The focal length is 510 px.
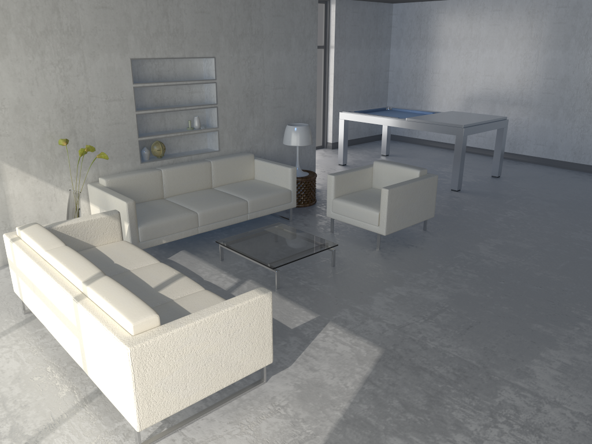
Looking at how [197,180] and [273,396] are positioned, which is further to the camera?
[197,180]

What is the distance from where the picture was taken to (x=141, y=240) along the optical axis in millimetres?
4306

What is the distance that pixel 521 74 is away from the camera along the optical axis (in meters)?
8.03

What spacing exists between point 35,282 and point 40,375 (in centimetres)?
54

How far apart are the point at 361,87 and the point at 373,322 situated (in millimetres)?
6688

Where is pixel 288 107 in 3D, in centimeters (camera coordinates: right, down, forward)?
(-9, -137, 616)

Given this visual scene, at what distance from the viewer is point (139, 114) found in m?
4.90

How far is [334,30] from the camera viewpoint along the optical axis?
8.60 meters

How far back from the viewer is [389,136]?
8.63 meters

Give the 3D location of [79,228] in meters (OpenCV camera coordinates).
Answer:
(-1.57, 0.04, 3.72)

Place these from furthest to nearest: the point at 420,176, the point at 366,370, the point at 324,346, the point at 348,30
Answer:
the point at 348,30, the point at 420,176, the point at 324,346, the point at 366,370

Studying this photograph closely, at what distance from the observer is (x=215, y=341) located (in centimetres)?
248

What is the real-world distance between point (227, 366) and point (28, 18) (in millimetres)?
3305

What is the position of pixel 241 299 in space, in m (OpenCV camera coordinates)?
(-0.28, 0.39, 2.58)

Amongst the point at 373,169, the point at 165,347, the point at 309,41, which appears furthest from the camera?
the point at 309,41

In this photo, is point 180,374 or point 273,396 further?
point 273,396

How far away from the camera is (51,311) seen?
116 inches

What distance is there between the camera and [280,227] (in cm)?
477

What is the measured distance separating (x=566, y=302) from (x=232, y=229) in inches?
121

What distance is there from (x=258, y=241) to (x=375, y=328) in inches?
56.0

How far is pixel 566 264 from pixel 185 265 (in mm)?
3308

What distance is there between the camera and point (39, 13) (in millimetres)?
4122

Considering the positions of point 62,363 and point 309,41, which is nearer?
point 62,363
